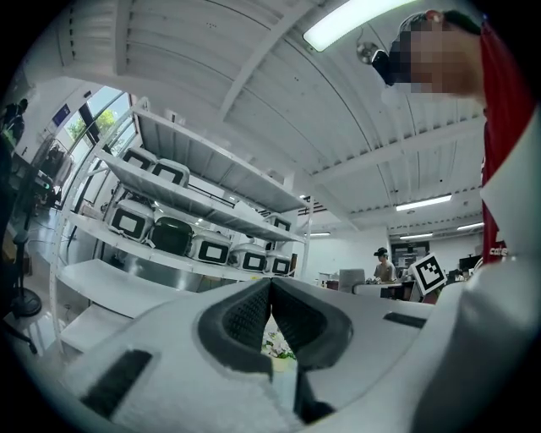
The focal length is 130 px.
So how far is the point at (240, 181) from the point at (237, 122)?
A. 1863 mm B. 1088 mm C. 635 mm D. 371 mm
B.
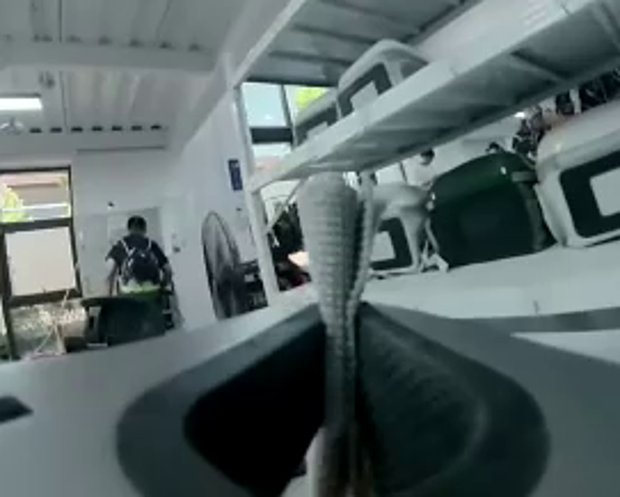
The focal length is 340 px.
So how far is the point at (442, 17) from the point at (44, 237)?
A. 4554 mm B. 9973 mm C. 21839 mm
A.
